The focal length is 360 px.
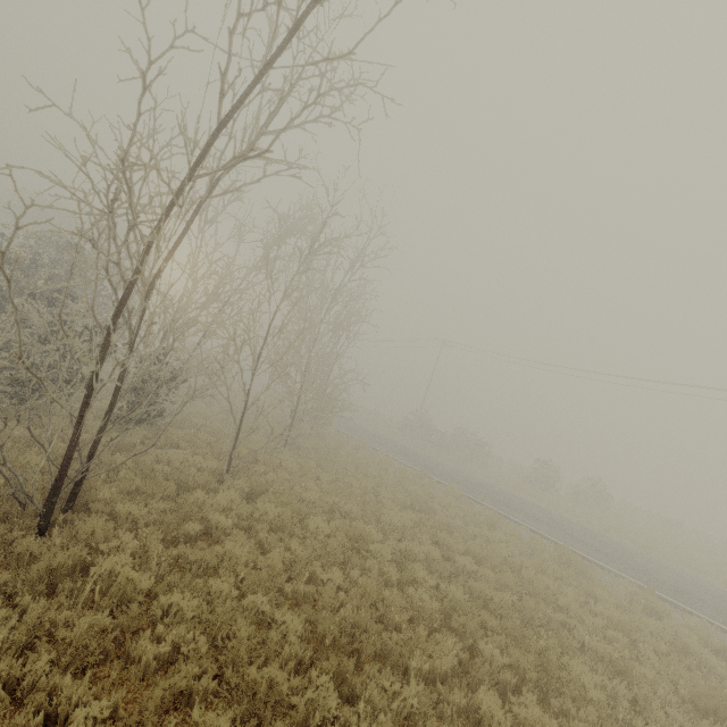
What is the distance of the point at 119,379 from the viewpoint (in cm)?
694

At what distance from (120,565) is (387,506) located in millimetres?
8785

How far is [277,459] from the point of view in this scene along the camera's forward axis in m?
14.1

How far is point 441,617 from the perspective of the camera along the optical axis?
24.1 ft

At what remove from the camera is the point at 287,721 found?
13.5 feet

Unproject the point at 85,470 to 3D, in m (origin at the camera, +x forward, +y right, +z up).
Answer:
(6.80, -5.20, -2.01)

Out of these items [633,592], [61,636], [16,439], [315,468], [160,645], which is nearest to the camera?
[61,636]

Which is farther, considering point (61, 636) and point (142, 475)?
point (142, 475)

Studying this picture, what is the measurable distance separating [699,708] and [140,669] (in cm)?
997

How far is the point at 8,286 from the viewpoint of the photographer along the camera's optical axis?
4984mm

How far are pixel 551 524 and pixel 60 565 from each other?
1969 centimetres

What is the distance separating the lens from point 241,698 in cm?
422

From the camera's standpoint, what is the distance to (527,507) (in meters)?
20.8

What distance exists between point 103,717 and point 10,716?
90 cm

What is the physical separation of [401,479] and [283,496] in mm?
9312

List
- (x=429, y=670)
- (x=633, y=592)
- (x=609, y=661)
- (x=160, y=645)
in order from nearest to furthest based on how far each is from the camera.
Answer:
(x=160, y=645), (x=429, y=670), (x=609, y=661), (x=633, y=592)

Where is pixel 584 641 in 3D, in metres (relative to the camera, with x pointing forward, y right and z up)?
(8.20, 4.99, -6.27)

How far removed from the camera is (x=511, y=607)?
869cm

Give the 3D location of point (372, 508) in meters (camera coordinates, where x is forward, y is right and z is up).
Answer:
(11.97, 0.28, -4.77)

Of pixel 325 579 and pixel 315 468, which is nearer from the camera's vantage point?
pixel 325 579

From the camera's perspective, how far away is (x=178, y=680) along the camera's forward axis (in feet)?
13.1

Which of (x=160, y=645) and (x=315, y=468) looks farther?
(x=315, y=468)
